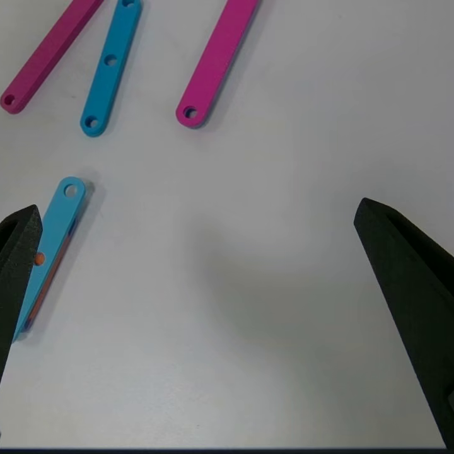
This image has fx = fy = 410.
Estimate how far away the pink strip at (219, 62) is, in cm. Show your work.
Physical size ≈ 2.1 cm
Edge pixels: (202, 54), (230, 67)
Size in the image = sqrt((230 - 202)^2 + (67 - 54)^2) = 31 px
Depth = focal length * physical size / size in the image = 410 * 2.1 / 31 = 27.8 cm
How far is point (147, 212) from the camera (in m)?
0.275
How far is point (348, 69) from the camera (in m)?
0.271
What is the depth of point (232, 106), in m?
0.281
